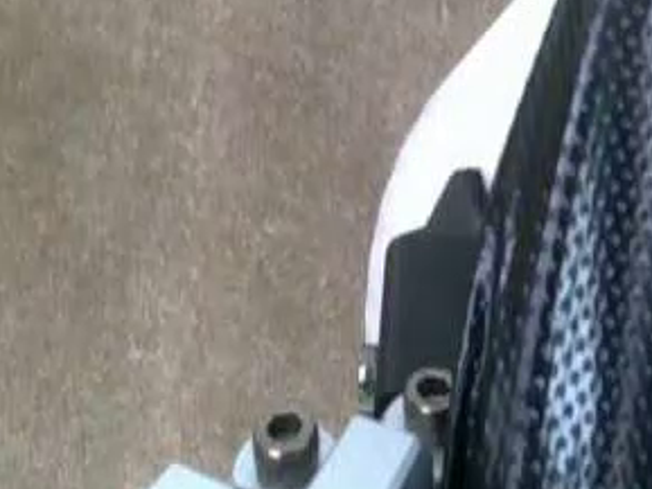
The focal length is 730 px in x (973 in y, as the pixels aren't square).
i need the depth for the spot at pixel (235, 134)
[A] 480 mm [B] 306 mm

A

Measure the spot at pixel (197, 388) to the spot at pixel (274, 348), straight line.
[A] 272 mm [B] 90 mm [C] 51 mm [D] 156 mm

C

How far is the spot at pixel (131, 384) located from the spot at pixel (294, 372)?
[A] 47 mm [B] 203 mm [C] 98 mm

C

